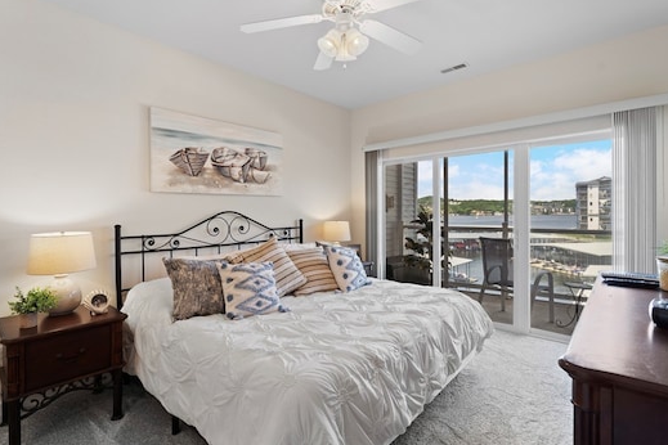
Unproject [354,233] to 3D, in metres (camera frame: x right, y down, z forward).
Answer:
(0.27, 0.15, 4.75)

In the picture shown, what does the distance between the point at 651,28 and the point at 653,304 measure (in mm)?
2704

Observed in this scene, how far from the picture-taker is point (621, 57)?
9.61 feet

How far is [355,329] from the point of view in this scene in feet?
6.32

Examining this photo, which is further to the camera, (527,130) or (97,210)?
(527,130)

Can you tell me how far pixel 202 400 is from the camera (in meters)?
1.66

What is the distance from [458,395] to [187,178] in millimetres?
2726

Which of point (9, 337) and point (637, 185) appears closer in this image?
point (9, 337)

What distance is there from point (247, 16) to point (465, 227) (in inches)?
121

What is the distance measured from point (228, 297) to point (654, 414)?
196 centimetres

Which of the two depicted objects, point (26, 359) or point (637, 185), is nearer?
point (26, 359)

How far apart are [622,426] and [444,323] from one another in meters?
1.29

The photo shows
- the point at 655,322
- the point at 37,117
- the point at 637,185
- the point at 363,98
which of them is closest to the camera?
the point at 655,322

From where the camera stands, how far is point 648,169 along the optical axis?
2.83 metres

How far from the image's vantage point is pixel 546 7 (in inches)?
96.2

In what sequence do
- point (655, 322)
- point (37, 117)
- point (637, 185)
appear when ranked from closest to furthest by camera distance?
point (655, 322) → point (37, 117) → point (637, 185)

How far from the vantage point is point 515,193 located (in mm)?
3622

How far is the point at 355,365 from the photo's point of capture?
1.53 meters

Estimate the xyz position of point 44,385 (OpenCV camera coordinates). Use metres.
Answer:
(-1.58, 0.89, 1.87)

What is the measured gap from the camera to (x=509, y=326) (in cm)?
374

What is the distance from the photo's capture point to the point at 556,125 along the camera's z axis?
329cm

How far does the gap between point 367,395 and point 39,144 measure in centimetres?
258

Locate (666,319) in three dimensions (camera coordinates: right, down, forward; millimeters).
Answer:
(1126, 329, 1213)
